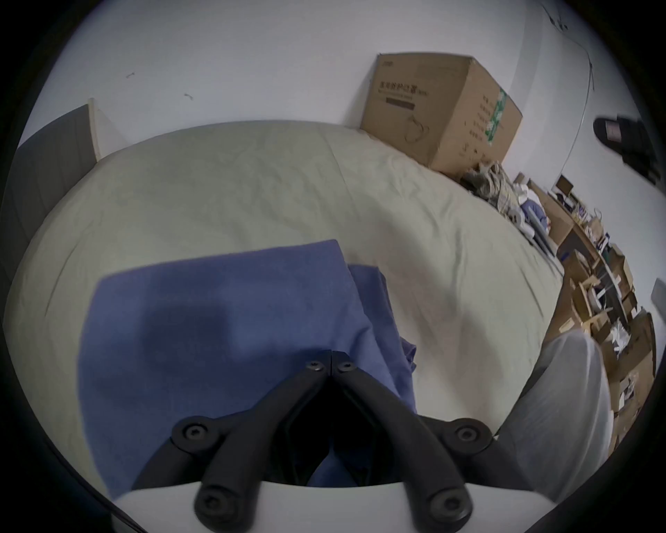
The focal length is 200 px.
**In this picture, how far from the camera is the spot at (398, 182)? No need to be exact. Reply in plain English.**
The estimated depth of the spot at (398, 182) from the camera is 15 in.

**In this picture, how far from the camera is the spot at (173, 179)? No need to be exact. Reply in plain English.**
The estimated depth of the spot at (173, 179) from the camera is 10 in.

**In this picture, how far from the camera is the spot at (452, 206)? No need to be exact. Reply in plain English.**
The estimated depth of the spot at (452, 206) from the camera is 15 in.

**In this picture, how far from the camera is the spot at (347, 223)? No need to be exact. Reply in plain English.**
The estimated depth of the spot at (347, 223) from the camera is 10 in.

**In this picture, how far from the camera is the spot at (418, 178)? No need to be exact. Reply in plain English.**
The estimated depth of the spot at (418, 178) from the camera is 18 in.

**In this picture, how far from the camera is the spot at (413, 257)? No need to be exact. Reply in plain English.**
The estimated depth of the spot at (413, 257) from the camera is 9 in.

